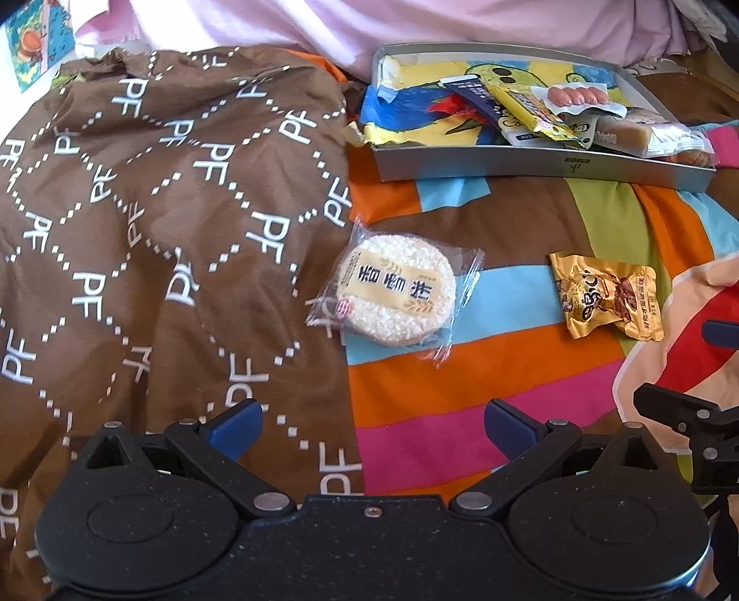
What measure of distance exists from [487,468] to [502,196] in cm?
20.3

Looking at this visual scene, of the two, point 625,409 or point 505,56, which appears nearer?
point 625,409

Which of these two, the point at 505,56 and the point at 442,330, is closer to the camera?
the point at 442,330

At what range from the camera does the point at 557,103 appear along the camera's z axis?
0.24m

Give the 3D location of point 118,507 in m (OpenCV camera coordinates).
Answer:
(-0.048, 0.035, 0.044)

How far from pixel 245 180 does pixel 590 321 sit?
0.26 m

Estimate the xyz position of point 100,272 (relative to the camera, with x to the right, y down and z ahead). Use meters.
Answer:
(-0.188, -0.032, 0.183)

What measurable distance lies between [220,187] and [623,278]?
0.30m

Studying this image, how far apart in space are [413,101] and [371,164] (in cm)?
11.8

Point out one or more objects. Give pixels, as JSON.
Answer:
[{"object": "clear-wrapped round rice cracker", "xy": [394, 291]}]

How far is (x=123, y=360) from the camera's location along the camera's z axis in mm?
172

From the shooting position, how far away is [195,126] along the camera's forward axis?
0.23m

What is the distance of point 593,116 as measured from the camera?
0.23 m

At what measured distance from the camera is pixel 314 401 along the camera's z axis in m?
0.19

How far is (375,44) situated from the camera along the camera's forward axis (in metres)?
0.34

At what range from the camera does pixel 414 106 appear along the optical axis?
0.32 meters

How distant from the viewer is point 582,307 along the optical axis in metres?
0.21

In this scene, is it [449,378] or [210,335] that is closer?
[210,335]
